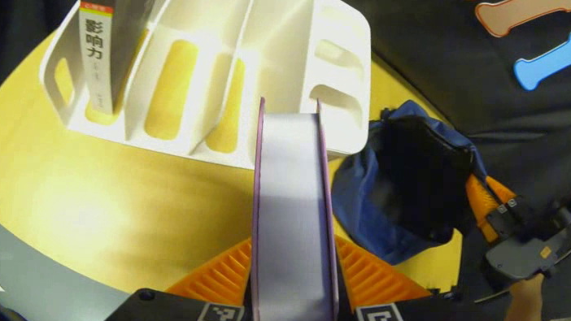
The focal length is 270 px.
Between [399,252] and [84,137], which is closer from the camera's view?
[84,137]

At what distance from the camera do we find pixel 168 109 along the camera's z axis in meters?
0.312

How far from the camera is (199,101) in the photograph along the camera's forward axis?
1.105ft

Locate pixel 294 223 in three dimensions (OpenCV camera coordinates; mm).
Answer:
(4, 31, 110)

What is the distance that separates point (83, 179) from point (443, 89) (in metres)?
0.884

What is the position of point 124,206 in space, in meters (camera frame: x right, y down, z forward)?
(-0.186, 0.066, 0.257)

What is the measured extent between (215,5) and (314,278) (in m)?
0.376

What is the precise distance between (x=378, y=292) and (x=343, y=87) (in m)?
0.275

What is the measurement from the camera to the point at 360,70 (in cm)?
32.5

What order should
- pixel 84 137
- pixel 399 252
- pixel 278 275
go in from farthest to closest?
pixel 399 252
pixel 84 137
pixel 278 275

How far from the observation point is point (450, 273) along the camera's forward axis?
25.95 inches

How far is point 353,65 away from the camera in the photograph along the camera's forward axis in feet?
1.065

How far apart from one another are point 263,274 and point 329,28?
0.323 meters

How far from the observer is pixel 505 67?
1.550 feet

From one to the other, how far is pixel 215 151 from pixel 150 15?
0.815 feet

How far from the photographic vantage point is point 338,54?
31.1 centimetres

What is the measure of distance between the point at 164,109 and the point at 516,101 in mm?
944

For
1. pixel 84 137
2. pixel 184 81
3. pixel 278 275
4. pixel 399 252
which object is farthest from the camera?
pixel 399 252

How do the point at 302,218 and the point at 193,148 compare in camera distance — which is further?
the point at 193,148

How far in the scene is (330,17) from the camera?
29.8 centimetres

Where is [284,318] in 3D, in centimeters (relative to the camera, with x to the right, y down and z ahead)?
(-0.2, 7.1, 8.5)

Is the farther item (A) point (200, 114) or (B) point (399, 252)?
(B) point (399, 252)

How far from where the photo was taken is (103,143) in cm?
25.4
